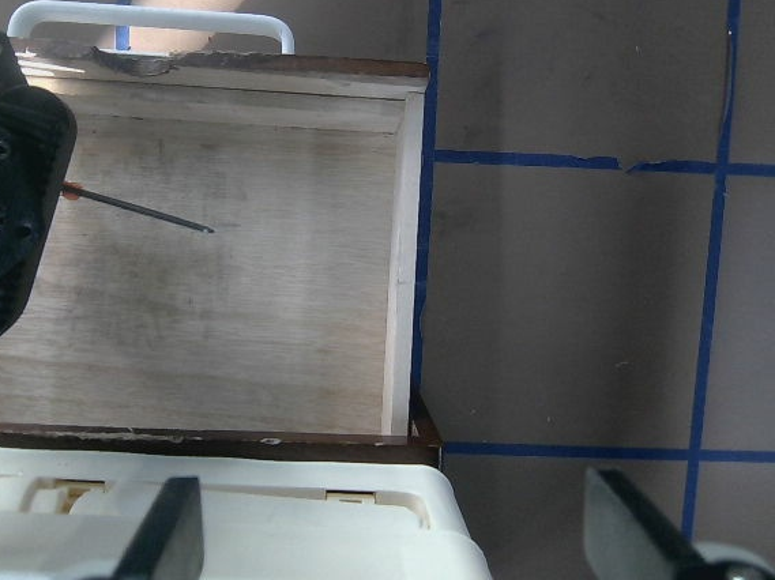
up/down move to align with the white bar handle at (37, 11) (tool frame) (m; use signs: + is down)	-0.18
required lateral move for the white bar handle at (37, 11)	left
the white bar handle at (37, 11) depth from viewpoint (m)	0.36
